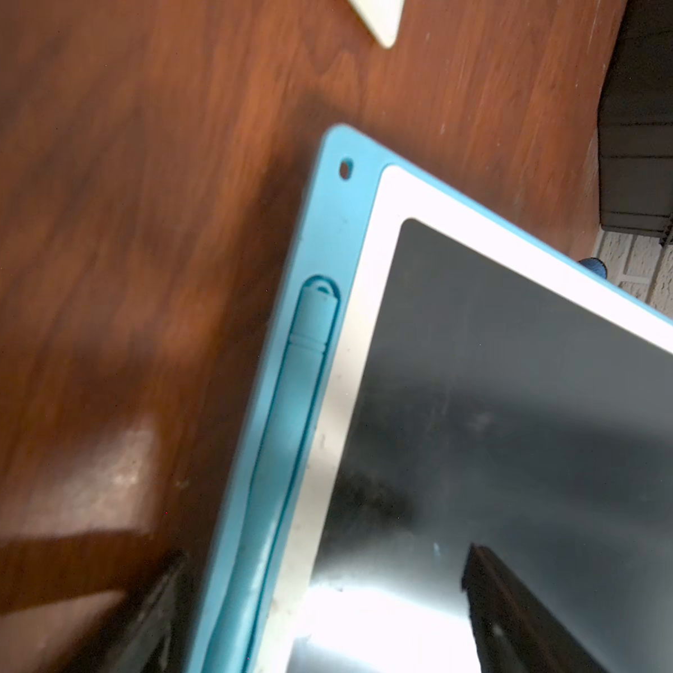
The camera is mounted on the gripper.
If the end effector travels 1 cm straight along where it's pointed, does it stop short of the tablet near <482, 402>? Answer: yes
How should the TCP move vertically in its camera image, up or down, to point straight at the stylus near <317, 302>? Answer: up
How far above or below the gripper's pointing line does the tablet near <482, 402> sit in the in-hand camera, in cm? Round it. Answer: up: 3 cm
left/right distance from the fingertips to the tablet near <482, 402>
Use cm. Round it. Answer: right: 4 cm
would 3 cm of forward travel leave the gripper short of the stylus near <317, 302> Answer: no
